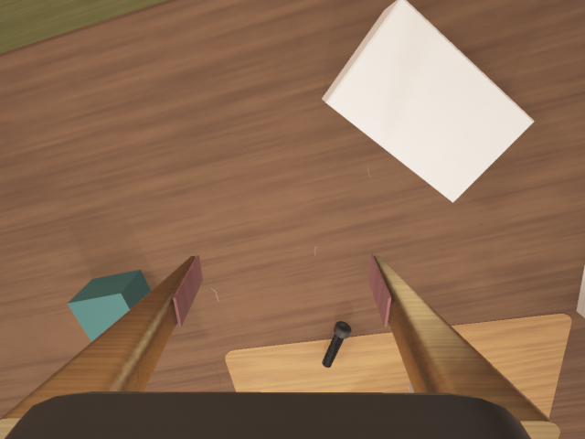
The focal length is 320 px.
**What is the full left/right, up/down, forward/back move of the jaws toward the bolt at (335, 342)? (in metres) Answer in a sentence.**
Move the gripper 0.035m to the right, 0.101m down and 0.055m forward.

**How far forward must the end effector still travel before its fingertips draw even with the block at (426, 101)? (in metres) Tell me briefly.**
Approximately 0.033m.

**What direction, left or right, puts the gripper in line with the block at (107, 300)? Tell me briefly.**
From what I can see, left.

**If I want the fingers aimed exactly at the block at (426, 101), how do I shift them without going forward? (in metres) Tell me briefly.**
0.065m to the right and 0.069m up.

